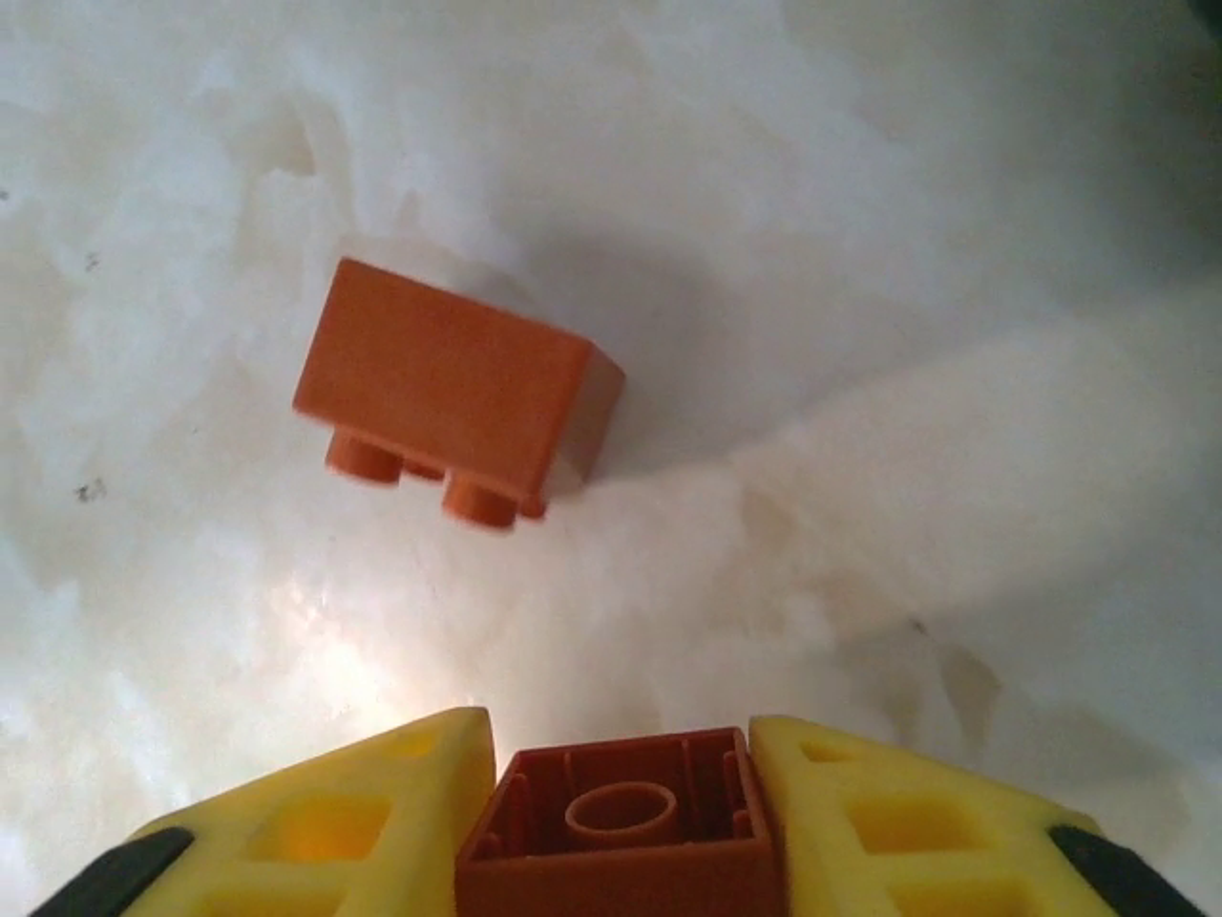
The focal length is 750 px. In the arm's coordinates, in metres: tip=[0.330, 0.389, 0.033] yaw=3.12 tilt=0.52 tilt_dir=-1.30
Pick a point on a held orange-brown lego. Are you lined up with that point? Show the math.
Held orange-brown lego: pixel (621, 831)
Spot straight below the gripper: (616, 750)
Error right in the picture ≈ 0.002 m
Error up in the picture ≈ -0.005 m
Picture right, in the arm's axes = (cos(yaw), sin(yaw)) = (cos(3.12), sin(3.12)) = (-1.000, 0.022)
Picture up, in the arm's axes = (-sin(yaw), cos(yaw)) = (-0.022, -1.000)
Move = error right · picture right + error up · picture up = 0.002 · (-1.000, 0.022) + (-0.005) · (-0.022, -1.000) = (-0.002, 0.005) m
Target = tip + move = (0.330, 0.389) + (-0.002, 0.005) = (0.328, 0.394) m
Distance to move = √((-0.002)² + 0.005²) = 0.005 m
Lined up (within 0.02 m)? 0.005 < 0.02, so yes
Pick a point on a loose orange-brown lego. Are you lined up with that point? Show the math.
Loose orange-brown lego: pixel (461, 392)
Spot straight below the gripper: (616, 750)
Error right in the picture ≈ -0.015 m
Error up in the picture ≈ 0.043 m
Picture right, in the arm's axes = (cos(yaw), sin(yaw)) = (cos(3.12), sin(3.12)) = (-1.000, 0.022)
Picture up, in the arm's axes = (-sin(yaw), cos(yaw)) = (-0.022, -1.000)
Move = error right · picture right + error up · picture up = -0.015 · (-1.000, 0.022) + 0.043 · (-0.022, -1.000) = (0.014, -0.043) m
Target = tip + move = (0.330, 0.389) + (0.014, -0.043) = (0.344, 0.346) m
Distance to move = √(0.014² + (-0.043)²) = 0.045 m
Lined up (within 0.02 m)? 0.045 ≥ 0.02, so no
